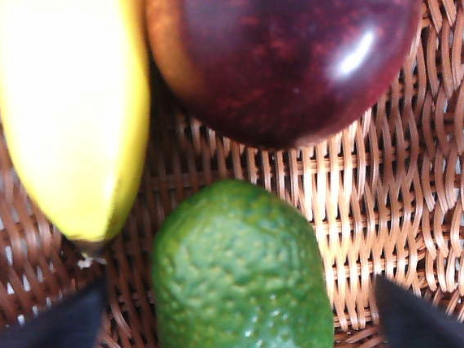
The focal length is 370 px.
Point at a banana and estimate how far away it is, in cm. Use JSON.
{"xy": [74, 113], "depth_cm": 9.7}
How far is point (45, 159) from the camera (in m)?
0.096
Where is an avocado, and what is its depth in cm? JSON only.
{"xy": [240, 293], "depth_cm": 9.2}
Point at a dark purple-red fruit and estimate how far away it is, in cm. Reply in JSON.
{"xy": [284, 66], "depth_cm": 7.9}
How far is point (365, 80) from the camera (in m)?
0.083
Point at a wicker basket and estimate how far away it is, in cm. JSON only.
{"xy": [398, 202], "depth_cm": 15.3}
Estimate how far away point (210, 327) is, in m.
0.094
